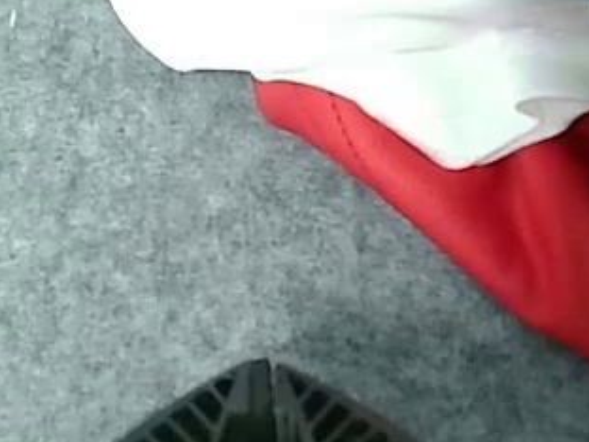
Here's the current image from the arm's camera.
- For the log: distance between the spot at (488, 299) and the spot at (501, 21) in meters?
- 0.050 m.
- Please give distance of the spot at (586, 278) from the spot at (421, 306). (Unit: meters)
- 0.030 m.
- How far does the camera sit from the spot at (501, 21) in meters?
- 0.153 m.
